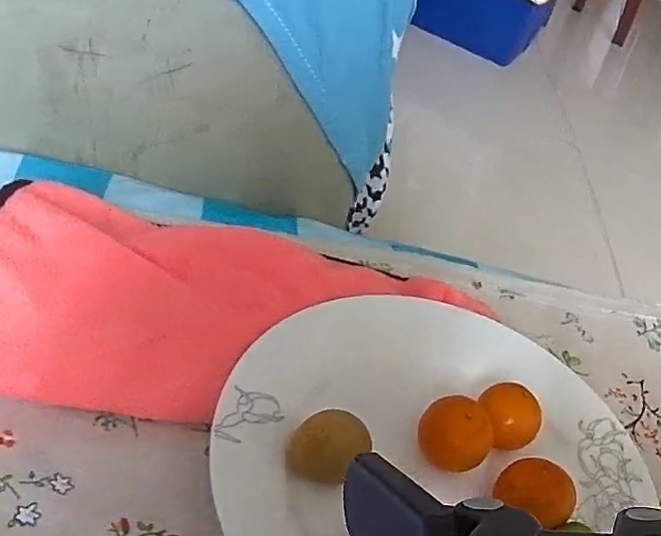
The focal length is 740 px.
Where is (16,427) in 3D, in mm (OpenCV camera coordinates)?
(-120, 63, 266)

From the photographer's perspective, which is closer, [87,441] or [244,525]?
[244,525]

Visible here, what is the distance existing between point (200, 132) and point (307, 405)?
18.9 centimetres

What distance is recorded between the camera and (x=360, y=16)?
1.229 ft

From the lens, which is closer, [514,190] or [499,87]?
[514,190]

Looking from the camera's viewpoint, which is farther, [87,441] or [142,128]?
[142,128]

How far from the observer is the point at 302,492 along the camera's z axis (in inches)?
10.65

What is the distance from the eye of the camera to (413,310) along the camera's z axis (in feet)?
1.19

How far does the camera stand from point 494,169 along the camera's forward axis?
1329 millimetres

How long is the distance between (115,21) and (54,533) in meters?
0.27

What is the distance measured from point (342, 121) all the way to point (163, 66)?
0.10 metres

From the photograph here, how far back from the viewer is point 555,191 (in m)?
1.33

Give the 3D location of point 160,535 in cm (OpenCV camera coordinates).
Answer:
(-5.8, 9.6, 24.9)

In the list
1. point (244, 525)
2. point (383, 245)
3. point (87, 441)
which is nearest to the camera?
point (244, 525)

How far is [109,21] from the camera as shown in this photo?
38.2cm

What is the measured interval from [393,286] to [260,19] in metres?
0.15

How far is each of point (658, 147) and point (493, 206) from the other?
2.512ft

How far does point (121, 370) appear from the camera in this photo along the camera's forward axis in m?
0.28

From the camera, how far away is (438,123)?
141.6 cm

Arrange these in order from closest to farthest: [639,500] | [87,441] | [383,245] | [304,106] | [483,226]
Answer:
[87,441]
[639,500]
[304,106]
[383,245]
[483,226]

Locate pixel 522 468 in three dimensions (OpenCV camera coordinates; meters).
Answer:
(0.079, 0.078, 0.286)

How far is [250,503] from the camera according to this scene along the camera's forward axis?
0.25 meters

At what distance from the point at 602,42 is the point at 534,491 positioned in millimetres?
2358
